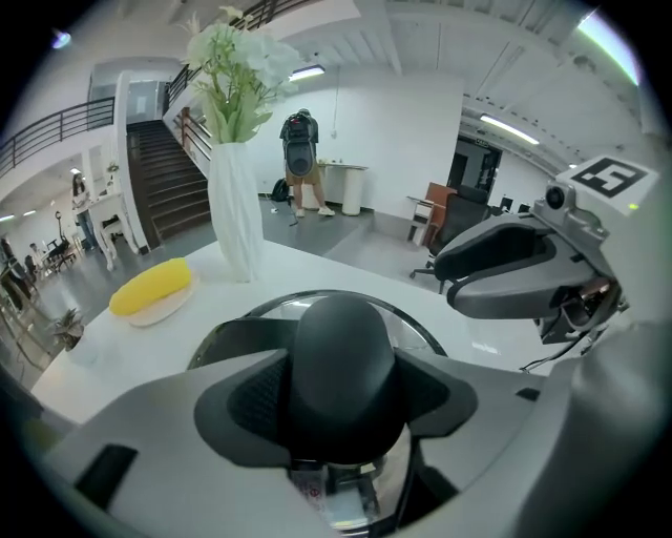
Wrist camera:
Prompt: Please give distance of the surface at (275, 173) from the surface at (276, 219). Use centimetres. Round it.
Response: Around 167 centimetres, point to point.

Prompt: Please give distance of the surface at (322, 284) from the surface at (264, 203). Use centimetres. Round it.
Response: Around 322 centimetres, point to point.

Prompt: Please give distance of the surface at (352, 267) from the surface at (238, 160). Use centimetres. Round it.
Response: Around 26 centimetres, point to point.

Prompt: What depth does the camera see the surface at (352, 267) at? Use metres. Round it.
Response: Maybe 0.33 metres.

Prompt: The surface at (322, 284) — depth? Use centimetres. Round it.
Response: The camera is 27 centimetres from the surface at (322, 284).

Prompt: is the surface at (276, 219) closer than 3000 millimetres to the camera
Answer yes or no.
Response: yes

